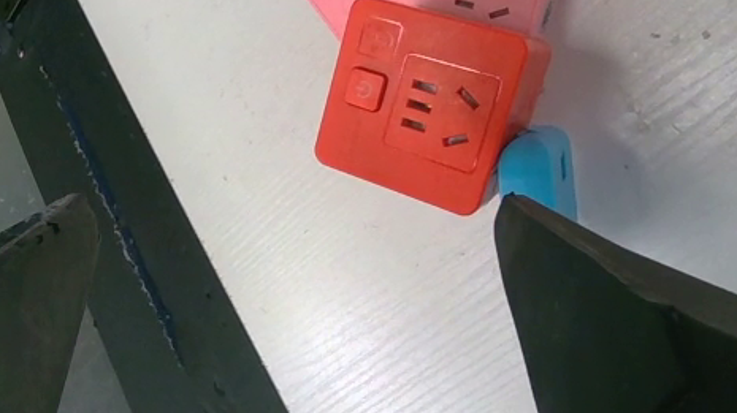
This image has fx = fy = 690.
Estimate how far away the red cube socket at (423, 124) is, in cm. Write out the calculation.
Physical span ≈ 5.8 cm
Edges: (404, 193), (454, 18)
Apparent span = √((454 − 404)² + (193 − 18)²) = 182 px
Distance = focal length × physical span ÷ apparent span = 690 × 5.8 ÷ 182 = 22.0 cm
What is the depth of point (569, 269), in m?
0.109
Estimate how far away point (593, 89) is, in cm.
26.8
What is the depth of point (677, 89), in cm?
25.0
